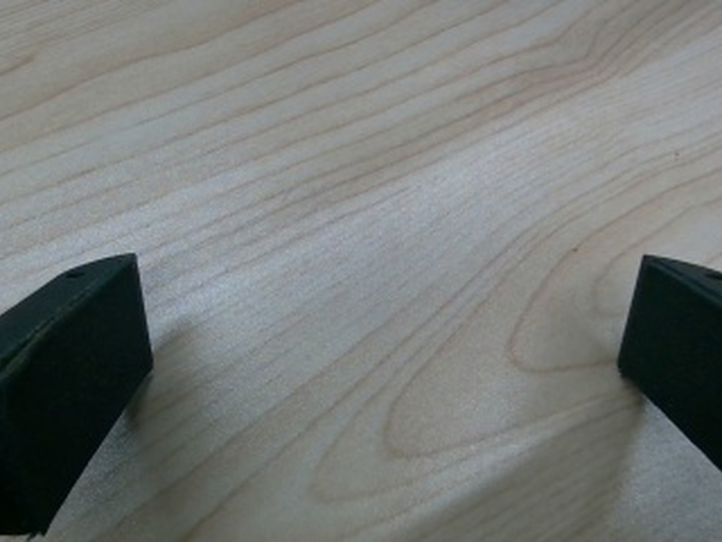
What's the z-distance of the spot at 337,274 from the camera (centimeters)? Its depth is about 9.9 cm.
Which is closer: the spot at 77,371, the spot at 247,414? That's the spot at 77,371.
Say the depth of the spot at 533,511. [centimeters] 8.2 cm from the camera.
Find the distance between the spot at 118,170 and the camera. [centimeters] Maybe 10.7 cm.
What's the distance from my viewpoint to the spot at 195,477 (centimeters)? About 8.2 cm.
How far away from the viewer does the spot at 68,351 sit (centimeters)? The camera is 6.4 cm from the spot at 68,351.
